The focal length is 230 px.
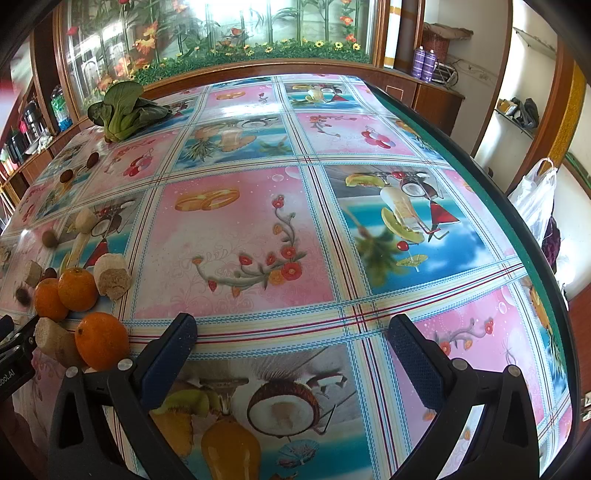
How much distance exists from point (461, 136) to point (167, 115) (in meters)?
1.540

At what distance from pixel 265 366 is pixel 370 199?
14.1 cm

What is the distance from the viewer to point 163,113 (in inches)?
10.56

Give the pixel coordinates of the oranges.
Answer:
(77,289)

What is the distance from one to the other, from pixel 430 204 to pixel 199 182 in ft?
0.666

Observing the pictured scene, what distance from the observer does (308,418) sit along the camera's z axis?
8.4 cm

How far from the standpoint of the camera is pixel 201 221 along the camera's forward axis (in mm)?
154

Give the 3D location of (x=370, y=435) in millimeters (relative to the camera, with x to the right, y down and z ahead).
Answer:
(36, 87, 76)

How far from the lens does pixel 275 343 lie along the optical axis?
0.349ft

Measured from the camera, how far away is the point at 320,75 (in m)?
0.381

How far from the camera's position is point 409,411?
0.081m

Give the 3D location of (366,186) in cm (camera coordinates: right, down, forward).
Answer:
(6.2, -5.4, 18.0)

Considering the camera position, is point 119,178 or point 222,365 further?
point 119,178

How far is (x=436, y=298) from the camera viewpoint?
119 mm

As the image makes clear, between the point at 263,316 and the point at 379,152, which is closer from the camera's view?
the point at 263,316

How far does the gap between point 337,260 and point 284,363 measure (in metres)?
0.068

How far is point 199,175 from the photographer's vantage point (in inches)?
7.40
